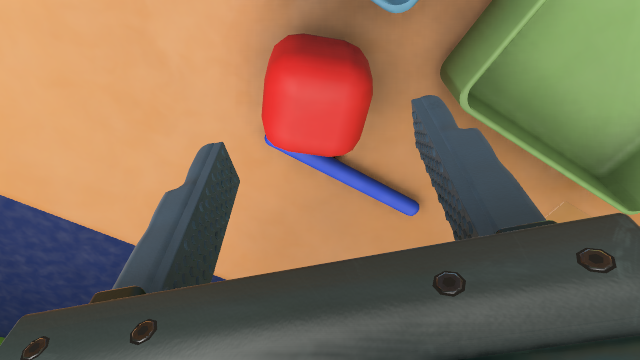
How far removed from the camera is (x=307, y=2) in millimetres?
235

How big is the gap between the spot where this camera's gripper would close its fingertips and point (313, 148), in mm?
65

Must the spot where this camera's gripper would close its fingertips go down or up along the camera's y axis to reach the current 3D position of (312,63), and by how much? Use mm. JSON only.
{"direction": "up", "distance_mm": 44}

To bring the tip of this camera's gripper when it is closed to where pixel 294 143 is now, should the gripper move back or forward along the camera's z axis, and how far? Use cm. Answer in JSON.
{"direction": "forward", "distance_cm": 6.2}

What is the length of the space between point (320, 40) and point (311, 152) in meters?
0.062

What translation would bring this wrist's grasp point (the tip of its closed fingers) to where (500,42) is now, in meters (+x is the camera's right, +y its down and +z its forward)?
(0.094, -0.057, 0.050)

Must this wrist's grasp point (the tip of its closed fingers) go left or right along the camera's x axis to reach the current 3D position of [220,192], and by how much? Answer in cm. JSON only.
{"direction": "left", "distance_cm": 3.6}

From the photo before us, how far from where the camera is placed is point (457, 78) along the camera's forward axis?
0.225 metres

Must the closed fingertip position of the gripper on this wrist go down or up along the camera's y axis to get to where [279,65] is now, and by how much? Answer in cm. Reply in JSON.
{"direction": "up", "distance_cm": 4.3}

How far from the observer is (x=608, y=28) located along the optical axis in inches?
9.47

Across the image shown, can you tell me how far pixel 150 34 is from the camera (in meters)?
0.245

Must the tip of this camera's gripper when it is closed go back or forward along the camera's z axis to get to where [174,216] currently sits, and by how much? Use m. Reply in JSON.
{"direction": "back", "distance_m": 0.038}

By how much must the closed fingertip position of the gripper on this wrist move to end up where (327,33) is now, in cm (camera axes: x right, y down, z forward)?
(0.5, -7.8, 9.3)

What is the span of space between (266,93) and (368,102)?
0.054m

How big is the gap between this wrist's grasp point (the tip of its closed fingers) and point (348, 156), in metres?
0.147

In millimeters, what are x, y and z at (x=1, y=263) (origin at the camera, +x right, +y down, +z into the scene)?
(-1181, 310, 1432)

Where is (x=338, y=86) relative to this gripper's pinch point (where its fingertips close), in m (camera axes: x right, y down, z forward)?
(0.009, -0.032, 0.042)

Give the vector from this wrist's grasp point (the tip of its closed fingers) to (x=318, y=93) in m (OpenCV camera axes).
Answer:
(-0.001, -0.029, 0.043)

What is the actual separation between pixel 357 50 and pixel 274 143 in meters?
0.070

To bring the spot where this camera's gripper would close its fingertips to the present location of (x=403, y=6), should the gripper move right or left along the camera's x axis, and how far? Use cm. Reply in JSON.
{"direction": "right", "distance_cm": 4.1}
